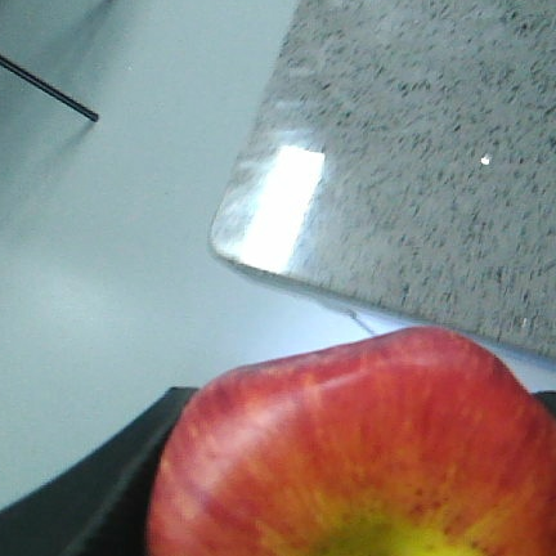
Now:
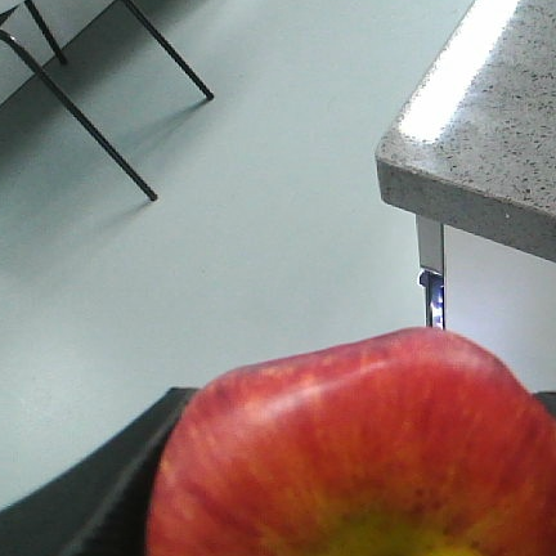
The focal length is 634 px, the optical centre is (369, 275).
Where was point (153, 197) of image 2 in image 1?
[94, 117]
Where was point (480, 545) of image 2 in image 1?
moved
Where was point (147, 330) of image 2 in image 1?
[123, 272]
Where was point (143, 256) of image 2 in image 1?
[99, 192]
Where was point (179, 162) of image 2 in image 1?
[109, 74]
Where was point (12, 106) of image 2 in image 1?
out of view
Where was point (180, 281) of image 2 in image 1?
[144, 213]
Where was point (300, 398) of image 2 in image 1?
moved
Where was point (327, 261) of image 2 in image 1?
hidden
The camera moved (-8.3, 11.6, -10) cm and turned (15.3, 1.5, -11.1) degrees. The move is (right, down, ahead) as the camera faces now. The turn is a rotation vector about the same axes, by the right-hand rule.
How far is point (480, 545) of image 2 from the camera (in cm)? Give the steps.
In image 1: it moved, so can't triangulate
Depth by eye ≈ 8.3 cm
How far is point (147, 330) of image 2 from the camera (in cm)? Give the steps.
In image 1: (123, 272)
Lens distortion: small
Corrected for the turn = (123, 272) rotated by (-15.3, -1.5, 11.1) degrees = (86, 393)
Disparity in y = 393 - 330 = 63 px
Pixels from centre = 393 - 275 = 118 px
Depth = (focal length × move down - pixels from centre × move ahead) / disparity = (634 × 11.6 - 118 × (-10)) / 63 = (7354.4 - (-1180)) / 63 = 8534.4 / 63 = 135.5 cm
